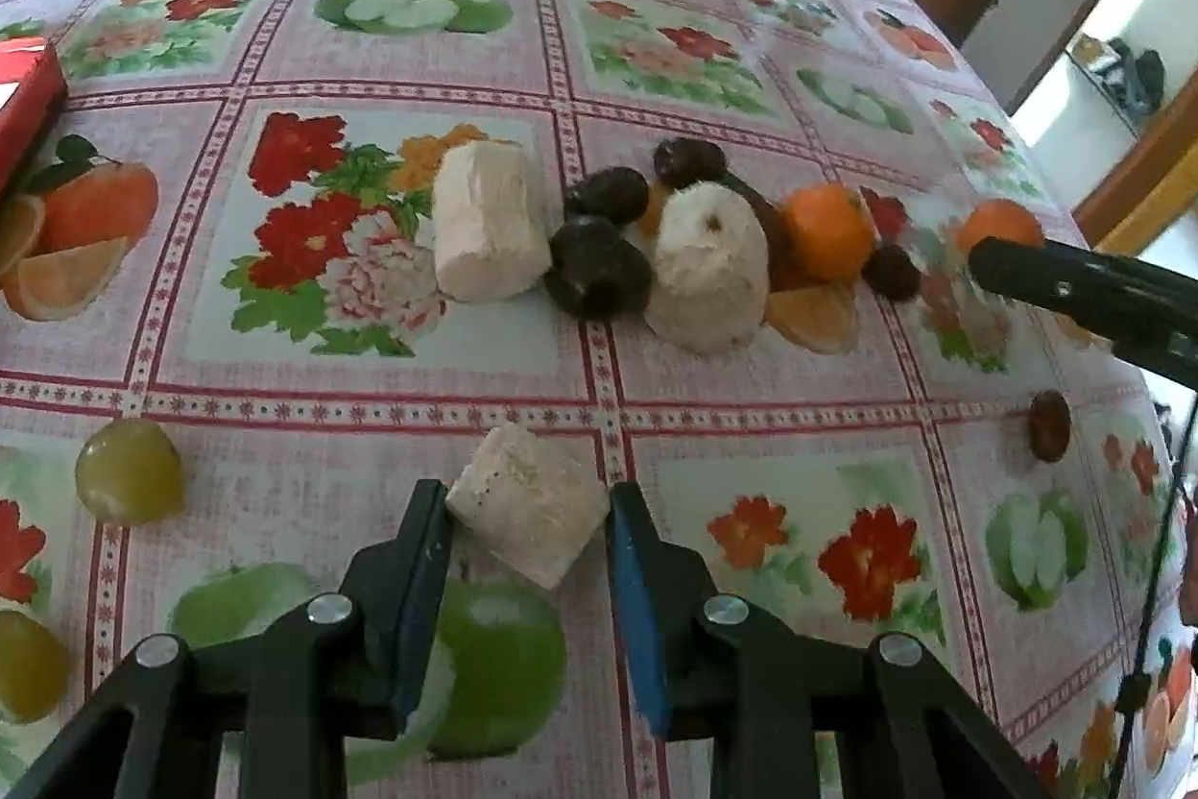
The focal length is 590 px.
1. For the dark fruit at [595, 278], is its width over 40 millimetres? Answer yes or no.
no
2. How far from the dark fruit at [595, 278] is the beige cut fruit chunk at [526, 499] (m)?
0.060 metres
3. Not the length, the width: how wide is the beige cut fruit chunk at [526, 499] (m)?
0.027 metres
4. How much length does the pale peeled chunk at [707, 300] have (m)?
0.045 metres
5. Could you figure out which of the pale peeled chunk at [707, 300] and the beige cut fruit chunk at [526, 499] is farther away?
the pale peeled chunk
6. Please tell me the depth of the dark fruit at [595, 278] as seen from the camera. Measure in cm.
14.5 centimetres
